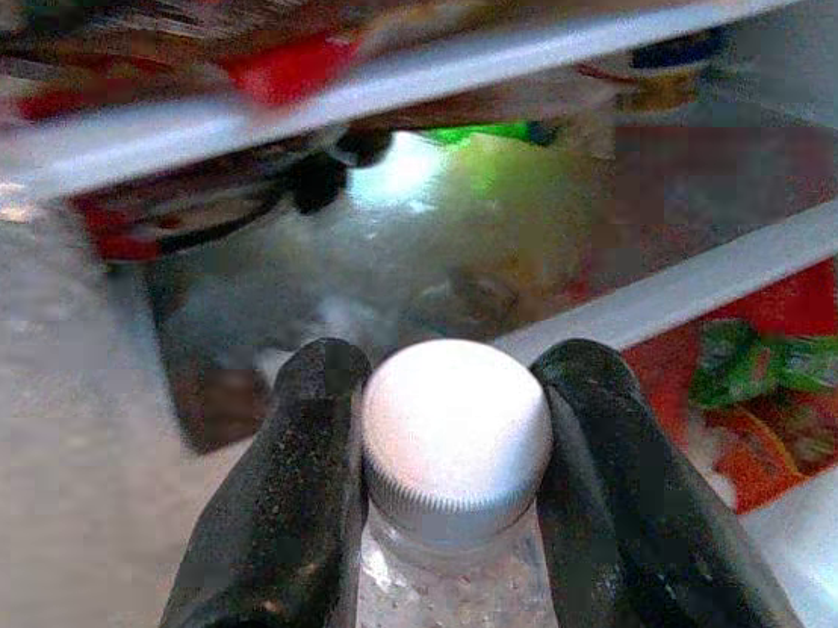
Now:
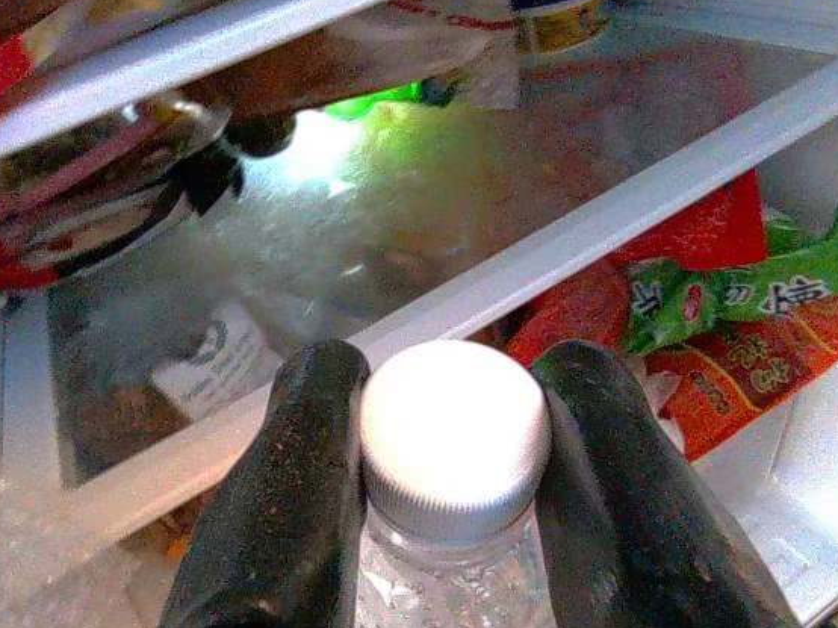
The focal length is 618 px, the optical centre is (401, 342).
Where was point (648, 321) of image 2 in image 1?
[714, 377]
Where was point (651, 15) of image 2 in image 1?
[739, 93]
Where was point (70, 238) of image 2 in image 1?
[178, 217]
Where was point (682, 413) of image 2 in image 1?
[733, 469]
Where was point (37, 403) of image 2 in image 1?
[149, 371]
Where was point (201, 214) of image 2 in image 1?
[304, 213]
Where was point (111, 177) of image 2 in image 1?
[227, 166]
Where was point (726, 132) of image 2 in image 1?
[824, 212]
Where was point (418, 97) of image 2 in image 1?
[522, 134]
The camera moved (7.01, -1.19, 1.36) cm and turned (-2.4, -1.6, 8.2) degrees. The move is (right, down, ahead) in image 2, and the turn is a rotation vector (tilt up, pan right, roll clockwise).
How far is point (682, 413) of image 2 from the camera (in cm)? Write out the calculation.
Same point in image 1: (733, 469)
Lens distortion: small
With the camera's turn undone = (733, 469) rotated by (2.4, 1.6, -8.2) degrees = (767, 394)
Shift in x = 767 − 682 = 85 px
Pixels from centre = 767 − 401 = 366 px
Depth = (focal length × move right − pixels from centre × move ahead) / shift = (618 × 7.01 − 366 × 1.36) / 85 = (4332.18 − 497.76) / 85 = 3834.42 / 85 = 45.1 cm
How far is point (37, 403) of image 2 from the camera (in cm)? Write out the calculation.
Same point in image 1: (149, 371)
Lens distortion: small
With the camera's turn undone = (149, 371) rotated by (2.4, 1.6, -8.2) degrees = (174, 379)
Shift in x = 174 − 37 = 137 px
Pixels from centre = 174 − 401 = -227 px
Depth = (focal length × move right − pixels from centre × move ahead) / shift = (618 × 7.01 − (-227) × 1.36) / 137 = (4332.18 − (-308.72)) / 137 = 4640.9 / 137 = 33.9 cm
